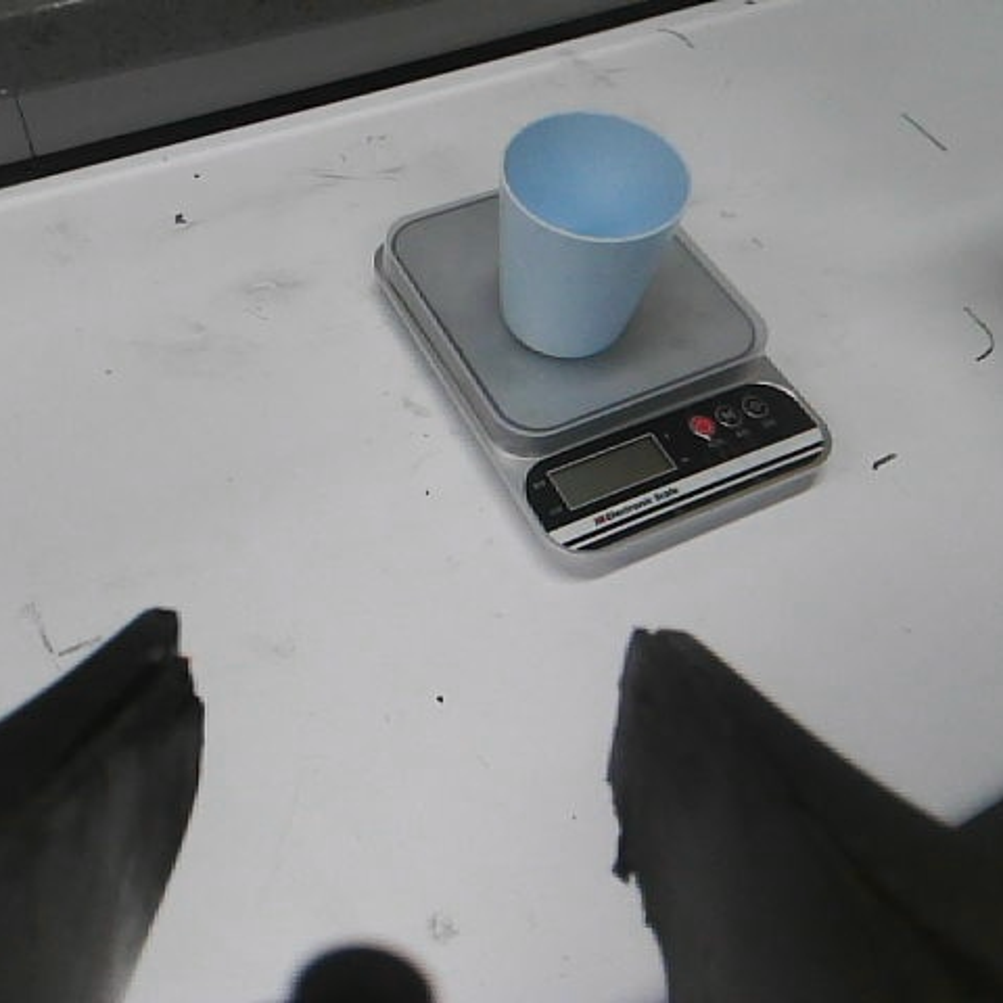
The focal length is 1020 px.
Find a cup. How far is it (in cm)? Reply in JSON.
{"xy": [596, 187], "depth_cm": 44.3}
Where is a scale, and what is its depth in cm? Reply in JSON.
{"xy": [642, 444], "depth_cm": 44.9}
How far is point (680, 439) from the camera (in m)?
0.453
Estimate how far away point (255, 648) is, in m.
0.408
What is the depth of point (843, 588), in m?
0.438
